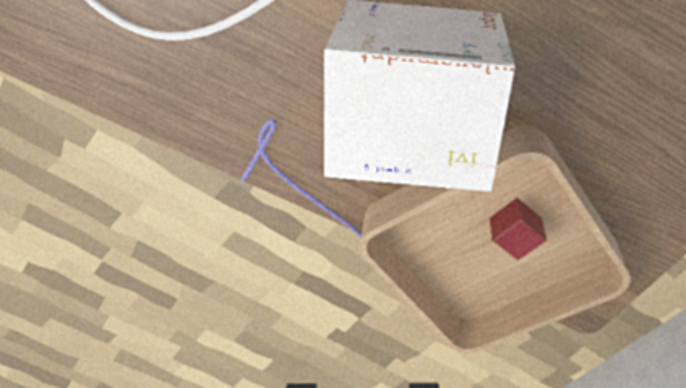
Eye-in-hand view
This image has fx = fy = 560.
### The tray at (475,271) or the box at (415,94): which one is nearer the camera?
the box

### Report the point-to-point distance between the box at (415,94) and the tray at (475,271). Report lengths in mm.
approx. 269mm

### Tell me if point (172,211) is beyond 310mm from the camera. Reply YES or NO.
YES

